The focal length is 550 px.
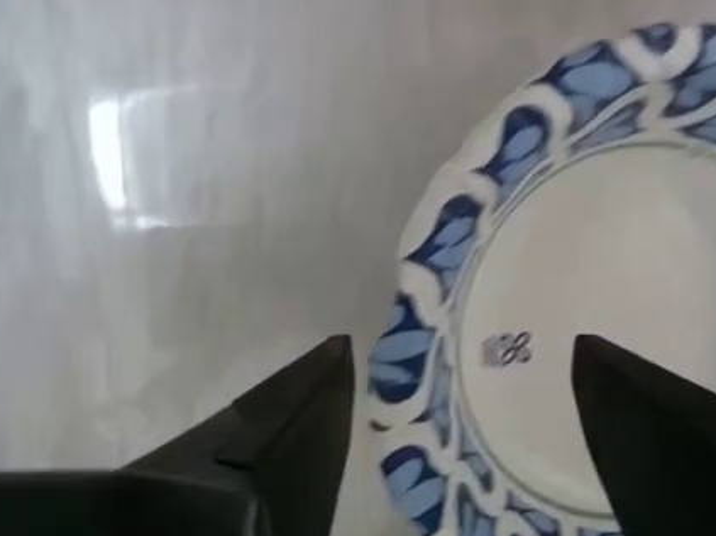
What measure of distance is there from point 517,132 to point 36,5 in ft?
0.41

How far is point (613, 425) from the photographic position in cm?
8.4

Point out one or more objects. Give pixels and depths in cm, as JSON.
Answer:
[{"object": "patterned plate", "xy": [662, 279], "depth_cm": 16.9}]

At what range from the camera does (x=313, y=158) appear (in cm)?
16.0

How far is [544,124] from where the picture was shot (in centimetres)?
11.7

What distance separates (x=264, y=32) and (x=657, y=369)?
132 mm

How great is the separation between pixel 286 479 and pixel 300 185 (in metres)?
0.10

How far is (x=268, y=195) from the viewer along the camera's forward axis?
0.520 ft

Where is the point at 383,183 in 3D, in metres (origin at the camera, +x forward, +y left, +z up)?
(0.164, -0.008, 0.025)

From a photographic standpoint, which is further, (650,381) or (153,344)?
(153,344)

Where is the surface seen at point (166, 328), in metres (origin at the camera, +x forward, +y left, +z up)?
(0.155, 0.052, -0.017)

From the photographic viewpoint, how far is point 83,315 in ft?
0.50

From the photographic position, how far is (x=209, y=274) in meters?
0.16

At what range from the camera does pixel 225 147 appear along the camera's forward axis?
156mm

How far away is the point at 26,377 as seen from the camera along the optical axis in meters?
0.15

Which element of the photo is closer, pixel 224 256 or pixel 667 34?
pixel 667 34

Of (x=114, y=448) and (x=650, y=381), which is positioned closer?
(x=650, y=381)

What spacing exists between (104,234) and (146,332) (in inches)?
1.11
